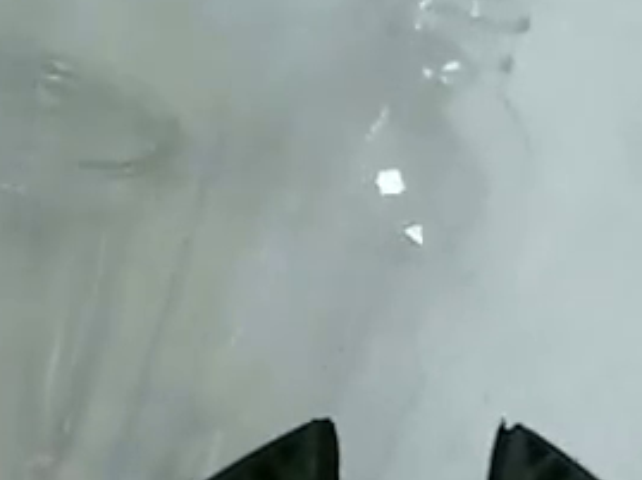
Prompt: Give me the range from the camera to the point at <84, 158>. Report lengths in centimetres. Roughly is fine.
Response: approx. 17 cm

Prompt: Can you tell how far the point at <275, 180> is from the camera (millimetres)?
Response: approx. 168 mm

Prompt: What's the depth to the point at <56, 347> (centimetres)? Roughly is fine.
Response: approx. 19 cm

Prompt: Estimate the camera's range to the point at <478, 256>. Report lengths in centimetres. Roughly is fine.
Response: approx. 17 cm

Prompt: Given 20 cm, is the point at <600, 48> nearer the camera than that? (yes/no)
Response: yes

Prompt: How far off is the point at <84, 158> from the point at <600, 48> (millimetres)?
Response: approx. 79 mm

